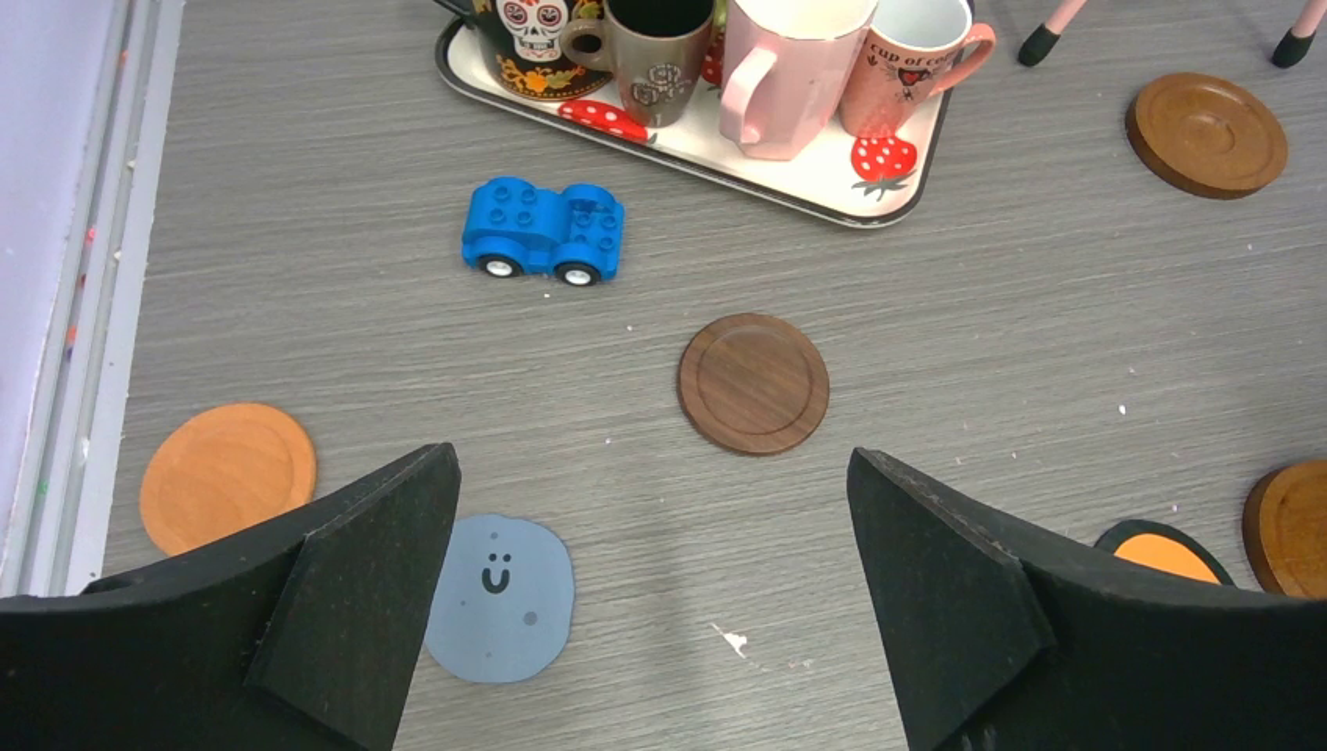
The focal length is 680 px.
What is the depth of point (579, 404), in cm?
39.4
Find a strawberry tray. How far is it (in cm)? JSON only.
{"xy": [841, 183], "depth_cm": 46.0}
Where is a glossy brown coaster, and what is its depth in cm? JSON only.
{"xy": [753, 376], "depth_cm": 40.1}
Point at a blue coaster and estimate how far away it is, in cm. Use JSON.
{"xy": [504, 595], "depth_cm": 35.1}
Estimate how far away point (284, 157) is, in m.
0.450
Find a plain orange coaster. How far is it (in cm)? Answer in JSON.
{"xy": [232, 468], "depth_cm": 36.5}
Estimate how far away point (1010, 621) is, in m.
0.080
